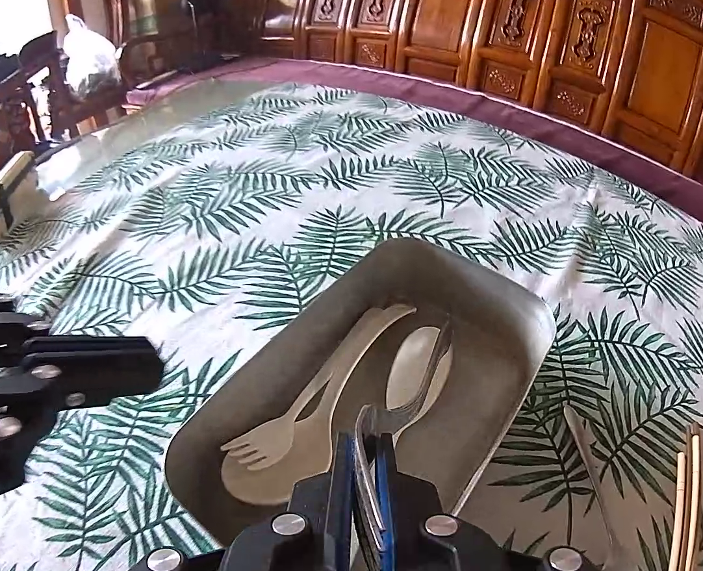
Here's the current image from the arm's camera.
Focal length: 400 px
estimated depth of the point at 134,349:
129 mm
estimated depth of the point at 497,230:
356 mm
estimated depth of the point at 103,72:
1328 mm
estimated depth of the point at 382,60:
1249 mm
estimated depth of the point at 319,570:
63 mm
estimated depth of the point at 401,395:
223 mm
